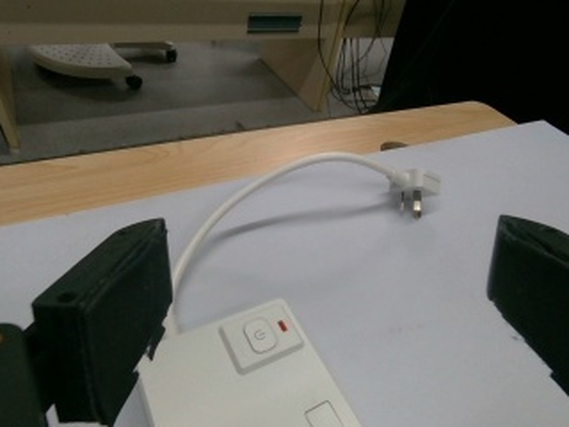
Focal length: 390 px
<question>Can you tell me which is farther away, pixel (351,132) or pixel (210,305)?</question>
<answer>pixel (351,132)</answer>
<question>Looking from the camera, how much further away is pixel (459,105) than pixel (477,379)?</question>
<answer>34.1 centimetres</answer>
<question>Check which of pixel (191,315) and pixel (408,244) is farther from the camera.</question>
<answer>pixel (408,244)</answer>
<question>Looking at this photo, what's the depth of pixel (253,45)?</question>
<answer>216.8 centimetres</answer>
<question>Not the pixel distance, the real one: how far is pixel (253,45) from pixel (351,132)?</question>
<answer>191.8 centimetres</answer>
